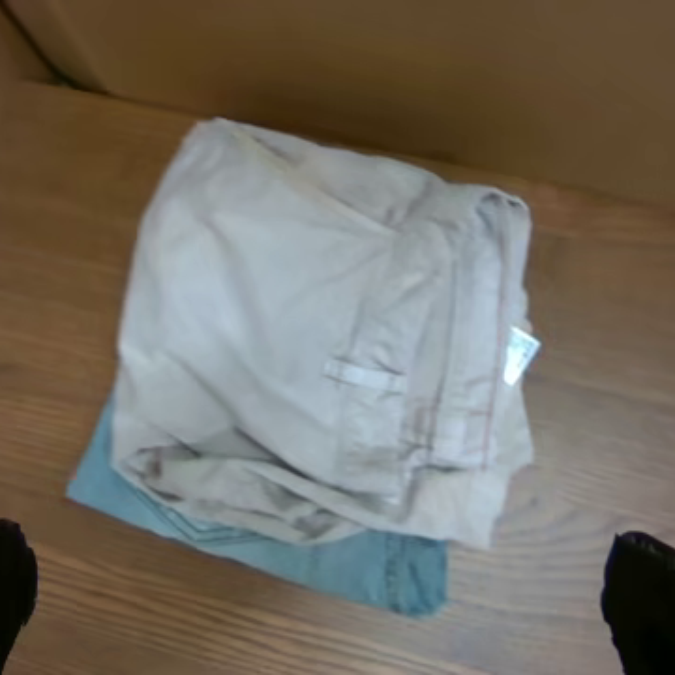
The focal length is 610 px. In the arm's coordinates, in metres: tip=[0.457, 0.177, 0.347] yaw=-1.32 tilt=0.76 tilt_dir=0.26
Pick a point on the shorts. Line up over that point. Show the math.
Shorts: at (317, 357)
Where the gripper would land: (322, 539)
Error right in the picture ≈ -0.004 m
Error up in the picture ≈ 0.114 m
Picture right, in the arm's axes = (cos(yaw), sin(yaw)) = (cos(-1.32), sin(-1.32)) = (0.248, -0.969)
Picture up, in the arm's axes = (-sin(yaw), cos(yaw)) = (0.969, 0.248)
Move = error right × picture right + error up × picture up = -0.004 × (0.248, -0.969) + 0.114 × (0.969, 0.248) = (0.109, 0.032) m
Goal = tip + move = (0.457, 0.177) + (0.109, 0.032) = (0.566, 0.209) m
Distance to move = √(0.109² + 0.032²) = 0.114 m
Lined up to begin with (within 0.02 m)? 0.114 ≥ 0.02, so no
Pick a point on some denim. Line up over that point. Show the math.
Denim: at (282, 540)
Where the gripper would land: (322, 539)
Error right in the picture ≈ -0.026 m
Error up in the picture ≈ -0.002 m
Picture right, in the arm's axes = (cos(yaw), sin(yaw)) = (cos(-1.32), sin(-1.32)) = (0.248, -0.969)
Picture up, in the arm's axes = (-sin(yaw), cos(yaw)) = (0.969, 0.248)
Move = error right × picture right + error up × picture up = -0.026 × (0.248, -0.969) + (-0.002) × (0.969, 0.248) = (-0.008, 0.025) m
Goal = tip + move = (0.457, 0.177) + (-0.008, 0.025) = (0.449, 0.202) m
Distance to move = √((-0.008)² + 0.025²) = 0.026 m
Lined up to begin with (within 0.02 m)? 0.026 ≥ 0.02, so no
